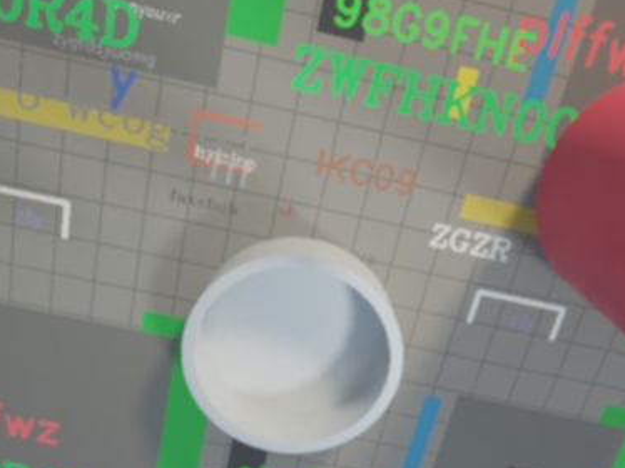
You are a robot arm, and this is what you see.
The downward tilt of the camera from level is 75°.
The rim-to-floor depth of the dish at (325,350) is 0.8 inches.
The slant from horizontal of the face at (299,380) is 0°.
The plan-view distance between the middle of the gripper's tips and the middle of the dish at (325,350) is 0.9 inches.
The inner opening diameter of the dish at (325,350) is 2.7 inches.
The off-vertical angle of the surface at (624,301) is 0°.
